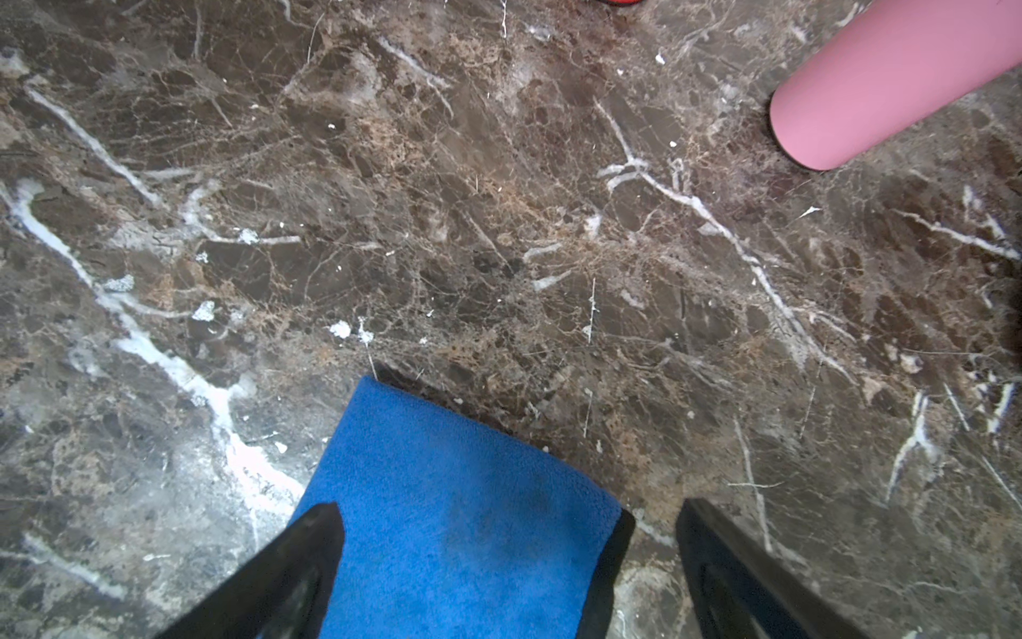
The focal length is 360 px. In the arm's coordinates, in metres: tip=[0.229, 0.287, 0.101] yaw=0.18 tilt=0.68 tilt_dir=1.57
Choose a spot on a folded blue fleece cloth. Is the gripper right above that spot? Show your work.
Folded blue fleece cloth: pixel (459, 515)
Where the gripper would land: (488, 468)
Offset right in the picture ~ -0.013 m
Offset up in the picture ~ -0.019 m
Picture right, in the arm's axes = (cos(yaw), sin(yaw)) = (cos(0.18), sin(0.18)) = (0.984, 0.179)
Picture up, in the arm's axes = (-sin(yaw), cos(yaw)) = (-0.179, 0.984)
Move = offset right * picture right + offset up * picture up = -0.013 * (0.984, 0.179) + (-0.019) * (-0.179, 0.984) = (-0.009, -0.021) m
Target = tip + move = (0.229, 0.287) + (-0.009, -0.021) = (0.220, 0.266) m
Distance to move = sqrt((-0.009)**2 + (-0.021)**2) = 0.023 m
Lined up (within 0.02 m)? 0.023 >= 0.02, so no
